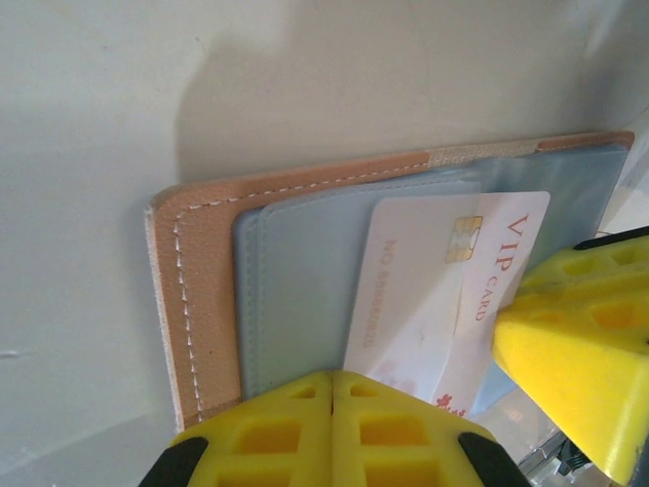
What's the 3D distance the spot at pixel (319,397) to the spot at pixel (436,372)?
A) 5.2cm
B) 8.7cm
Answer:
A)
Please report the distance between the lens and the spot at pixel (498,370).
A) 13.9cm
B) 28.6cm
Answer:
A)
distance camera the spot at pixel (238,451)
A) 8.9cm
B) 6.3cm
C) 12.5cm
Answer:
B)
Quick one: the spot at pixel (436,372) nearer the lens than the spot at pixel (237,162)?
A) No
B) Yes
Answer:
A)
